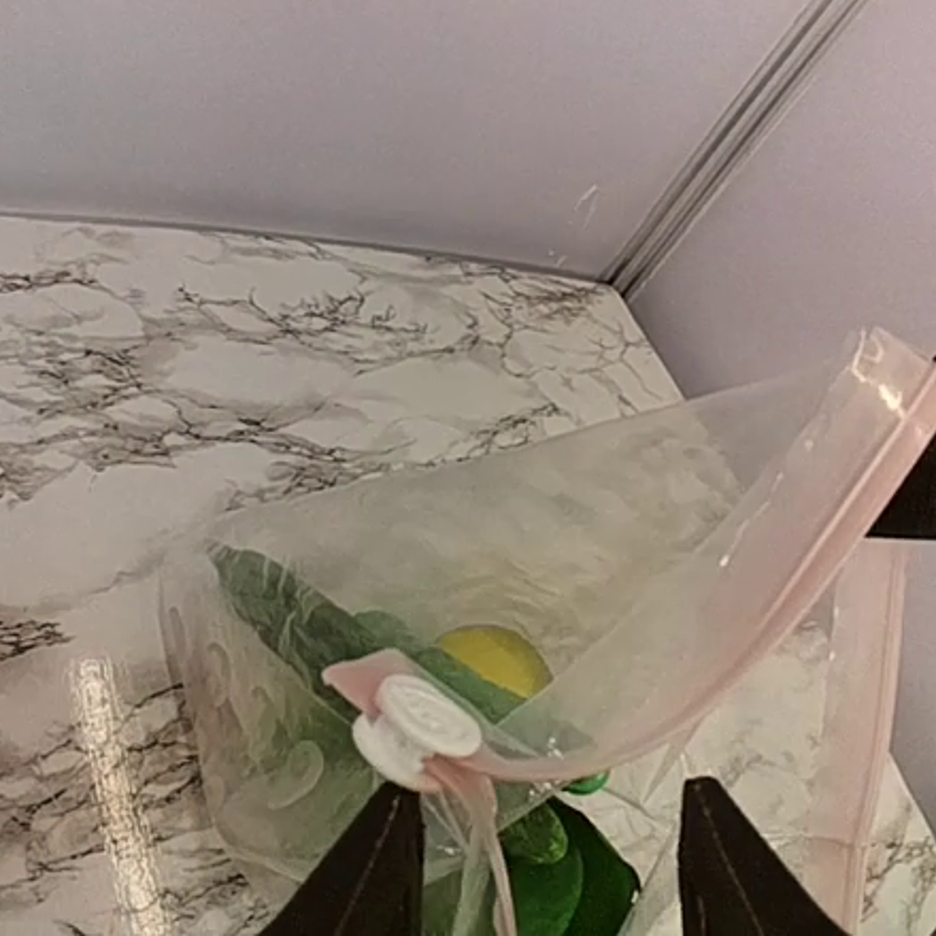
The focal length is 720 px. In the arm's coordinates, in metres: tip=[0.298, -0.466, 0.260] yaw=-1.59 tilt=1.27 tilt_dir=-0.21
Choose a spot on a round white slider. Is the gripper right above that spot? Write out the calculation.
Round white slider: at (413, 724)
Spot straight below the gripper: (256, 921)
Offset right in the image ≈ -0.021 m, after correcting for the viewing angle (in raw pixels, the point is right of the landing spot)
Offset up in the image ≈ 0.010 m
Image right, in the arm's axes = (cos(yaw), sin(yaw)) = (cos(-1.59), sin(-1.59)) = (-0.019, -1.000)
Image up, in the arm's axes = (-sin(yaw), cos(yaw)) = (1.000, -0.019)
Move = offset right * image right + offset up * image up = -0.021 * (-0.019, -1.000) + 0.010 * (1.000, -0.019) = (0.010, 0.021) m
Target = tip + move = (0.298, -0.466) + (0.010, 0.021) = (0.308, -0.445) m
Distance to move = sqrt(0.010^2 + 0.021^2) = 0.023 m
Lined up (within 0.02 m)? 0.023 >= 0.02, so no
